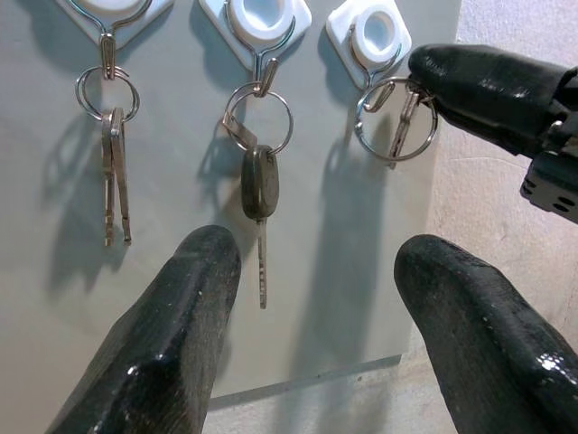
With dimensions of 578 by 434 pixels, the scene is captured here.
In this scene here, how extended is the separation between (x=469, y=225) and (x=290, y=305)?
16.5cm

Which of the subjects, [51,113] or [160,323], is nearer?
[160,323]

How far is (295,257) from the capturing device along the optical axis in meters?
0.221

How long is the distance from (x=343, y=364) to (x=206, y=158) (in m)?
0.182

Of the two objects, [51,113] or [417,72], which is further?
[417,72]

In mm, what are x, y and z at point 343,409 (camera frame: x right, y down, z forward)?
(40, 149, 285)

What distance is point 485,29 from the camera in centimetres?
25.4

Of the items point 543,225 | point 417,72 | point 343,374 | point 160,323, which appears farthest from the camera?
point 543,225

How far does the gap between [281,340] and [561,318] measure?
35.3cm

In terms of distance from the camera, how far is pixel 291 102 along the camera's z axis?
194mm

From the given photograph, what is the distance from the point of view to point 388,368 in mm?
295

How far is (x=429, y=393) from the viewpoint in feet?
1.076

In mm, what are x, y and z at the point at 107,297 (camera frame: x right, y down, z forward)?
(-90, 39, 178)

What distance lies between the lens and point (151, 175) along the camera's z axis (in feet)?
0.565

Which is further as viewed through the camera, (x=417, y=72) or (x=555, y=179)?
(x=417, y=72)

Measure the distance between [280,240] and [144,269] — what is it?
7.4 cm

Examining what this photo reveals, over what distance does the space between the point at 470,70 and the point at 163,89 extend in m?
0.135

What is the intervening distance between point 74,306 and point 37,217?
0.045 m

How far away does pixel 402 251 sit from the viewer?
0.331ft

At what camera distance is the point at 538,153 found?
150 mm

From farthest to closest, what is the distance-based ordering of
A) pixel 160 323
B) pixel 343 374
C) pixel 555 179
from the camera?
pixel 343 374 → pixel 555 179 → pixel 160 323

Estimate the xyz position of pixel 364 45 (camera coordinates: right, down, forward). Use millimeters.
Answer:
(38, -89, 192)

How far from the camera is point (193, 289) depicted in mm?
67
